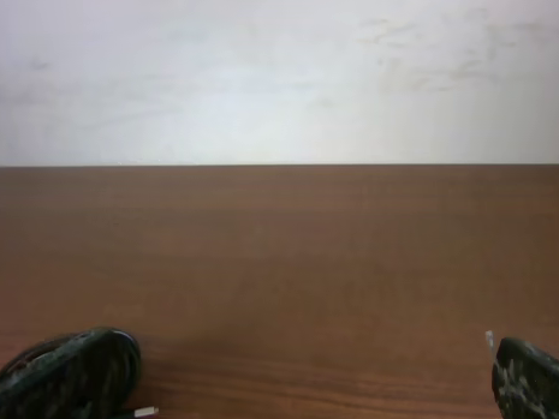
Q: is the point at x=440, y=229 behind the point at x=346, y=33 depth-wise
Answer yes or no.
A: No
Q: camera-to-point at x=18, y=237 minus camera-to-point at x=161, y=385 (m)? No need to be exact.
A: ~0.22 metres
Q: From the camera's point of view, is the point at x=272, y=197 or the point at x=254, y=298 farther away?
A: The point at x=272, y=197
